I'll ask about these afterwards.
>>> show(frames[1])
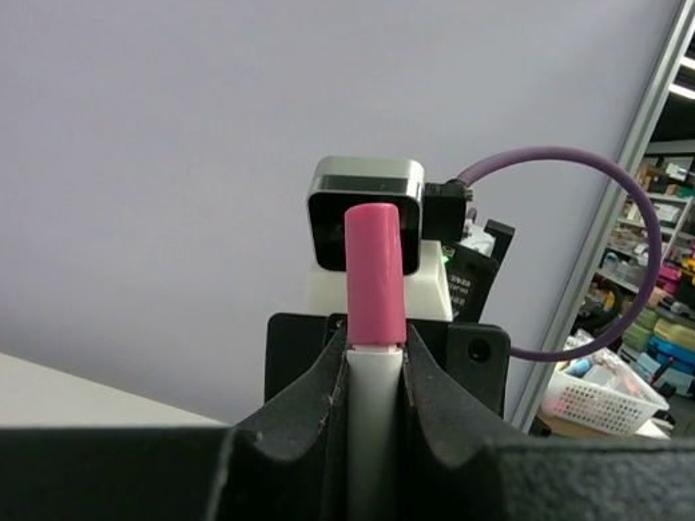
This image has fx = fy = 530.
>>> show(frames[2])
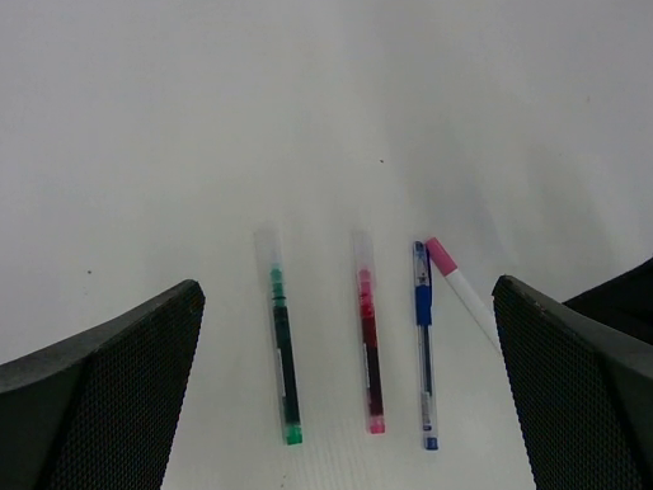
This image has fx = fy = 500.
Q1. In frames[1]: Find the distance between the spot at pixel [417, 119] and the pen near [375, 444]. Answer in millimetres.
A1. That's roughly 740 millimetres.

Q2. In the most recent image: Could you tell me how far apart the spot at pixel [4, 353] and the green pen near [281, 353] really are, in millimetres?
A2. Straight line: 157 millimetres.

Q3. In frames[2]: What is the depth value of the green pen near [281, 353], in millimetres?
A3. Roughly 329 millimetres.

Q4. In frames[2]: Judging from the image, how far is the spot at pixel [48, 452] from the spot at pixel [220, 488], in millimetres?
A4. About 241 millimetres, straight-line.

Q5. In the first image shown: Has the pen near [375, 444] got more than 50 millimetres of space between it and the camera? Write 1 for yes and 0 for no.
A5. 1

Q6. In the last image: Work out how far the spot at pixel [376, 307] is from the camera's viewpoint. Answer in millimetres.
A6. Roughly 364 millimetres from the viewpoint.

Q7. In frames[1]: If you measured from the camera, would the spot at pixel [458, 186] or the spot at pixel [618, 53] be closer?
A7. The spot at pixel [458, 186] sits closer.

